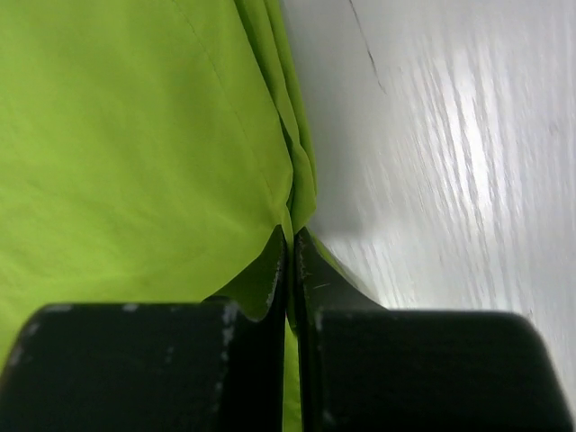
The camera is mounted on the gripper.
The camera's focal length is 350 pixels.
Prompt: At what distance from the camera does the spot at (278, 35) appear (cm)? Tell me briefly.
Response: I'd estimate 12.5 centimetres.

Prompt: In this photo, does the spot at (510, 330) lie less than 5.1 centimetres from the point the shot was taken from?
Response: Yes

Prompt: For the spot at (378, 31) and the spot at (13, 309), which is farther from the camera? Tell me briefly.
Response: Farther: the spot at (13, 309)

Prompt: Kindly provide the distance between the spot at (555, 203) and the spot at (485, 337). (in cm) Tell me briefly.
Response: About 14.1 centimetres, straight-line.

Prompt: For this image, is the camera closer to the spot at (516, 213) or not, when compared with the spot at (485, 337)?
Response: No

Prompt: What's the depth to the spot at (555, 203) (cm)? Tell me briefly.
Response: Maybe 13.8 centimetres.

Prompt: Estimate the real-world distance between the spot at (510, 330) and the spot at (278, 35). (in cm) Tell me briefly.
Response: My estimate is 12.3 centimetres.

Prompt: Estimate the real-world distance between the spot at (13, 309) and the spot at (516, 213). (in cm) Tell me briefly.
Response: The distance is about 28.8 centimetres.

